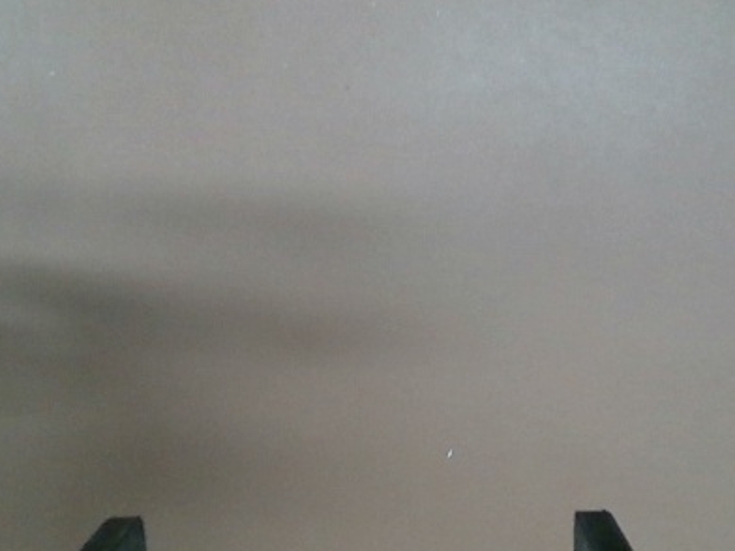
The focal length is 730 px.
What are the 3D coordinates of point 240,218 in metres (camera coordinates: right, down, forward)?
(-0.100, -0.046, 0.586)

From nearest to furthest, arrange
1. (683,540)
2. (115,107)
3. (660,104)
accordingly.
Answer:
(660,104)
(115,107)
(683,540)

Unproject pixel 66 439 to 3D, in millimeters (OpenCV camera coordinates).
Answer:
(-259, 141, 642)

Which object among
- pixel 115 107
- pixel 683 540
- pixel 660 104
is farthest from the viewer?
pixel 683 540

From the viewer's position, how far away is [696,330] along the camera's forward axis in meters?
0.574

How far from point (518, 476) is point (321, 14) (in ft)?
1.344

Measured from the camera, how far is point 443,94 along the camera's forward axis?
55.1cm

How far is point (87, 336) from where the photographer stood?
0.620 metres

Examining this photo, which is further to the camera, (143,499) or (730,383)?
(143,499)

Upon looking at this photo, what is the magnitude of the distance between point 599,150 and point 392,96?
0.165 metres

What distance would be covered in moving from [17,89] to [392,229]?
314 mm

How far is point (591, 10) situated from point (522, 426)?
0.336 metres

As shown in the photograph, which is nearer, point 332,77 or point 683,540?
point 332,77

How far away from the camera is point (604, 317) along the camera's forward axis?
57.8cm

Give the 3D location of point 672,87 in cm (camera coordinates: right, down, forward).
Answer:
(23.2, -14.4, 53.5)

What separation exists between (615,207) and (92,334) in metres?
0.440

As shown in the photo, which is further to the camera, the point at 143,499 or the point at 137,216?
the point at 143,499

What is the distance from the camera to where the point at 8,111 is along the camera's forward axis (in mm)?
584

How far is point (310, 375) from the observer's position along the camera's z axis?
611 mm

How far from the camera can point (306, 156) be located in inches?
22.48

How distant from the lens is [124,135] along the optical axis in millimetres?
580

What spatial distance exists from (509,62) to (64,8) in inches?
13.47

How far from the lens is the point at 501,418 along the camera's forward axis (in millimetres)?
605
